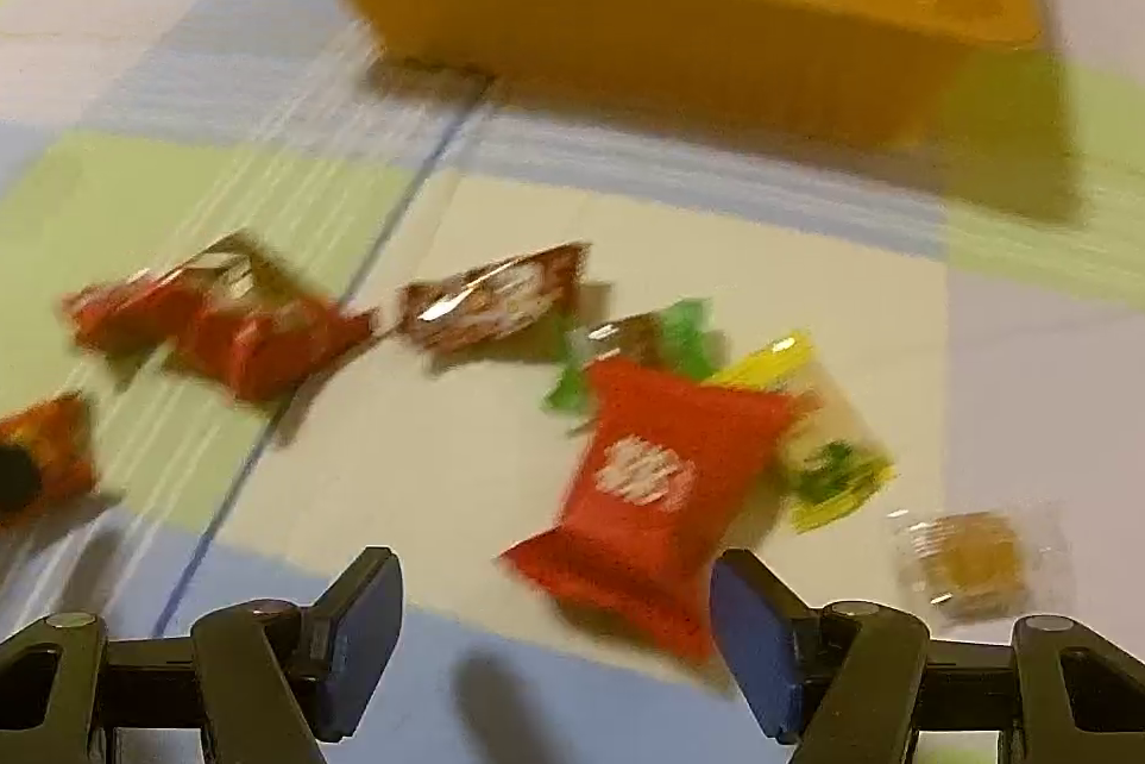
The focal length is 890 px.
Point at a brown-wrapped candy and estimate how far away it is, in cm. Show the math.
Location: (494, 301)
Endpoints: (396, 327), (579, 281)
Apparent size = √((579 − 396)² + (327 − 281)²) = 189 px
True size ≈ 5.0 cm
Depth = focal length × true size ÷ apparent size = 890 × 5.0 ÷ 189 = 23.5 cm
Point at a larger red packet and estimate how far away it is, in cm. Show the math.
Location: (672, 463)
Endpoints: (606, 609), (686, 379)
Apparent size = √((686 − 606)² + (609 − 379)²) = 244 px
True size ≈ 5.2 cm
Depth = focal length × true size ÷ apparent size = 890 × 5.2 ÷ 244 = 19.0 cm
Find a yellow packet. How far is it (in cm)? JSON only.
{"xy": [830, 463], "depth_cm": 19.4}
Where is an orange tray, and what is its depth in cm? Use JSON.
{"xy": [685, 11], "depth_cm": 26.0}
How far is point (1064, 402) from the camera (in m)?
0.21
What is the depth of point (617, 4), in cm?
26.9
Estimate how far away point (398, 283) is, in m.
0.26
